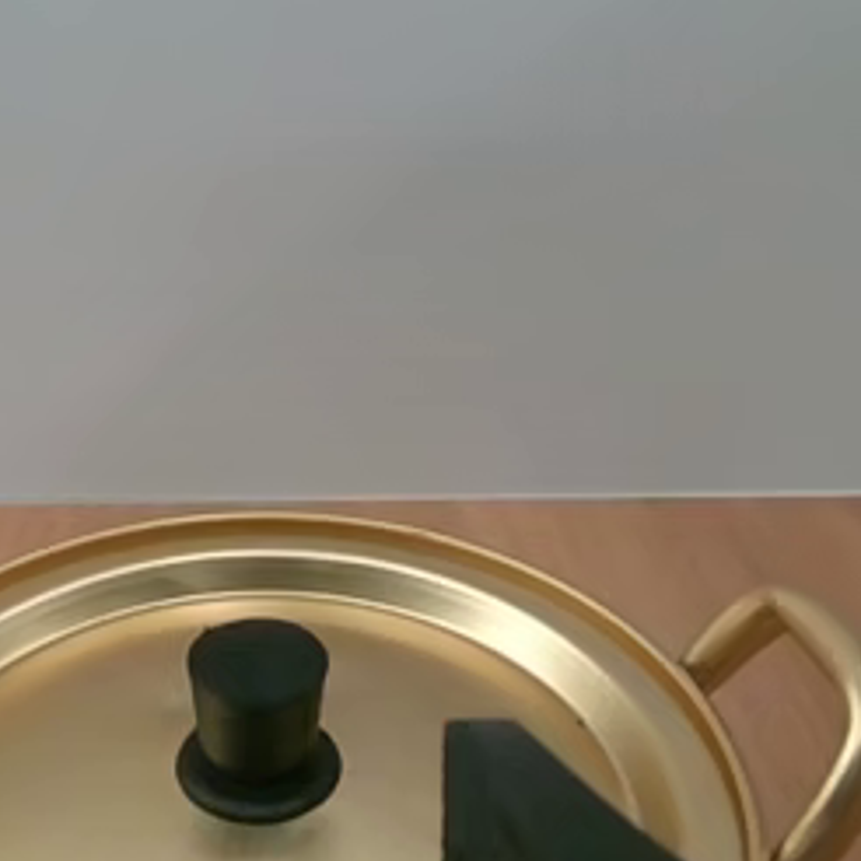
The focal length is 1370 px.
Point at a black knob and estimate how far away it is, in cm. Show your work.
Location: (260, 761)
Endpoints: (259, 621), (259, 820)
Size in the image = 820 - 621 = 199 px
Physical size ≈ 3.2 cm
Depth = focal length * physical size / size in the image = 1370 * 3.2 / 199 = 22.0 cm
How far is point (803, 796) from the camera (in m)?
0.323
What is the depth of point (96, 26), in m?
0.375
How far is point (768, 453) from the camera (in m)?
0.448
